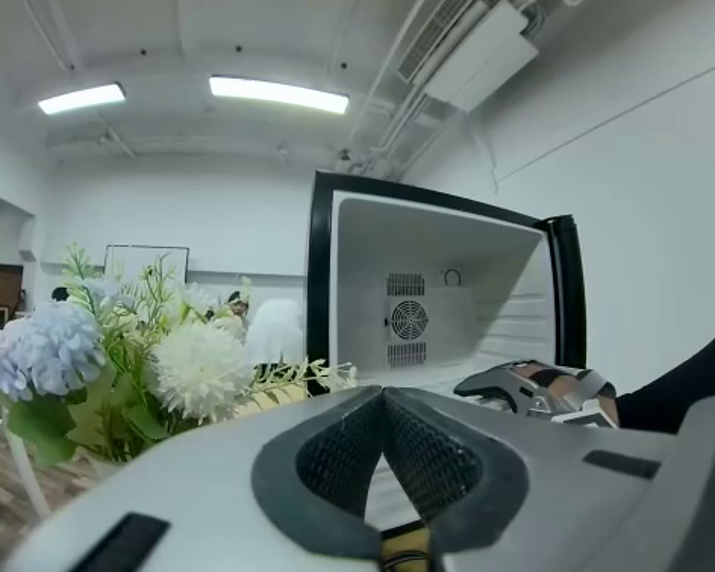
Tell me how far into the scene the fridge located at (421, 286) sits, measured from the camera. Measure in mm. About 477 millimetres from the camera.
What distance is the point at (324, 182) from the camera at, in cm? Estimated at 23.0 centimetres.
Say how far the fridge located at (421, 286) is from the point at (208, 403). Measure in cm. Close to 43.3 centimetres.
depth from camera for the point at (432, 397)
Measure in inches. The point at (432, 397) sits about 3.7 inches away.
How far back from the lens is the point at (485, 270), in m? It's about 0.459 metres away.
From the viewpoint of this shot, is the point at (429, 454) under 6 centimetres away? nope
